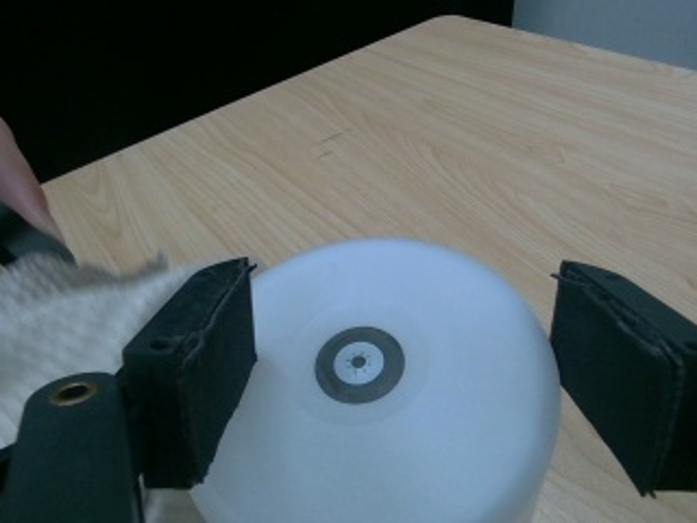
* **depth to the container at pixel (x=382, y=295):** 12 centimeters
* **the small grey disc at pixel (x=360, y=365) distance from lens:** 9 centimeters
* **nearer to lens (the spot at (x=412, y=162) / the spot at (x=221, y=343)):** the spot at (x=221, y=343)
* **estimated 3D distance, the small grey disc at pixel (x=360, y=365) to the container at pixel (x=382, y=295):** 3 centimeters
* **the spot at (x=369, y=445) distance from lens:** 8 centimeters
